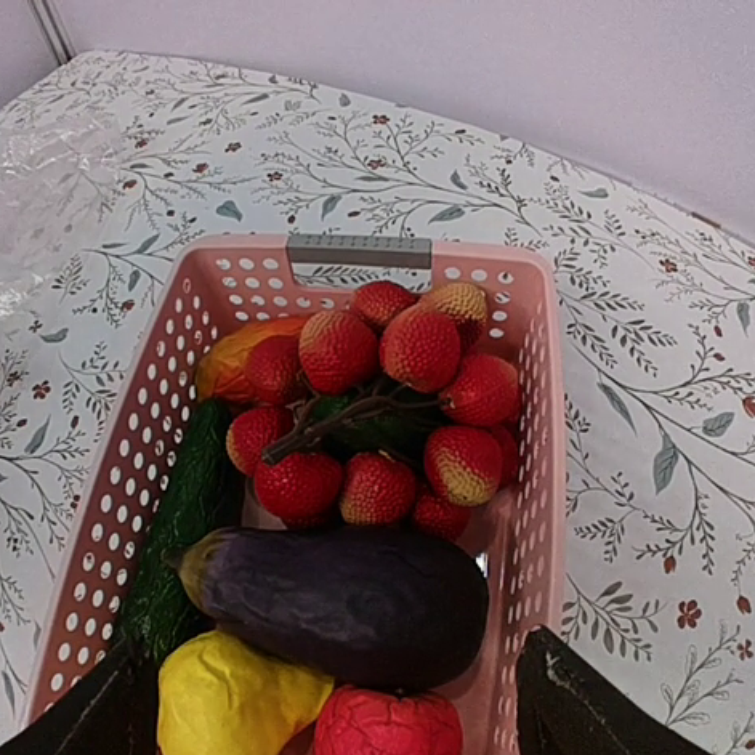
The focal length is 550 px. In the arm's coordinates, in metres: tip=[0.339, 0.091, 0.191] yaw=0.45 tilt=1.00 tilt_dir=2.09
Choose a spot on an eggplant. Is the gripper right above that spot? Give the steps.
Eggplant: pixel (377, 608)
Going straight down, the gripper lands at: (369, 672)
Offset right in the image: about 0.005 m
Offset up in the image: about 0.026 m
Image right, in the arm's axes = (cos(yaw), sin(yaw)) = (cos(0.45), sin(0.45)) = (0.900, 0.435)
Image up, in the arm's axes = (-sin(yaw), cos(yaw)) = (-0.435, 0.900)
Move = offset right * image right + offset up * image up = 0.005 * (0.900, 0.435) + 0.026 * (-0.435, 0.900) = (-0.007, 0.026) m
New position = tip + move = (0.339, 0.091) + (-0.007, 0.026) = (0.332, 0.117) m
Length of the move = sqrt((-0.007)^2 + 0.026^2) = 0.027 m
Lined up (within 0.02 m)? 0.027 >= 0.02, so no
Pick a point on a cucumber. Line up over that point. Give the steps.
Cucumber: pixel (202, 500)
Going straight down, the gripper lands at: (369, 672)
Offset right in the image: about -0.083 m
Offset up in the image: about 0.087 m
Image right, in the arm's axes = (cos(yaw), sin(yaw)) = (cos(0.45), sin(0.45)) = (0.900, 0.435)
Image up, in the arm's axes = (-sin(yaw), cos(yaw)) = (-0.435, 0.900)
Move = offset right * image right + offset up * image up = -0.083 * (0.900, 0.435) + 0.087 * (-0.435, 0.900) = (-0.113, 0.042) m
New position = tip + move = (0.339, 0.091) + (-0.113, 0.042) = (0.226, 0.133) m
Length of the move = sqrt((-0.113)^2 + 0.042^2) = 0.121 m
Already lined up (within 0.02 m)? 0.121 >= 0.02, so no
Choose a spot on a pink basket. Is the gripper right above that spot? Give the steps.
Pink basket: pixel (231, 279)
Going straight down, the gripper lands at: (369, 672)
Offset right in the image: about -0.072 m
Offset up in the image: about 0.215 m
Image right, in the arm's axes = (cos(yaw), sin(yaw)) = (cos(0.45), sin(0.45)) = (0.900, 0.435)
Image up, in the arm's axes = (-sin(yaw), cos(yaw)) = (-0.435, 0.900)
Move = offset right * image right + offset up * image up = -0.072 * (0.900, 0.435) + 0.215 * (-0.435, 0.900) = (-0.158, 0.162) m
New position = tip + move = (0.339, 0.091) + (-0.158, 0.162) = (0.181, 0.253) m
Length of the move = sqrt((-0.158)^2 + 0.162^2) = 0.226 m
Lined up (within 0.02 m)? 0.226 >= 0.02, so no
